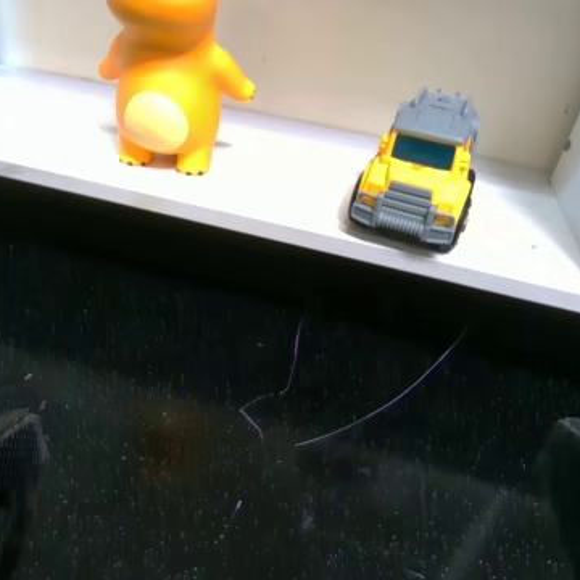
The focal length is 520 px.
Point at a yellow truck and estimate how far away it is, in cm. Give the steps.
Location: (414, 186)
Endpoints: (379, 150), (474, 181)
Size in pixels = √((474 - 379)² + (181 - 150)²) = 100 px
Actual size ≈ 5.4 cm
Distance = focal length · actual size / size in pixels = 520 · 5.4 / 100 = 28.1 cm
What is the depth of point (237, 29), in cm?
43.4
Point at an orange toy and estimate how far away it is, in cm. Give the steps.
Location: (168, 62)
Endpoints: (118, 87), (255, 87)
Size in pixels = 255 - 118 = 137 px
Actual size ≈ 8.4 cm
Distance = focal length · actual size / size in pixels = 520 · 8.4 / 137 = 31.9 cm
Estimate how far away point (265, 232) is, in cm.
30.7
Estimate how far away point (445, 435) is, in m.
0.301
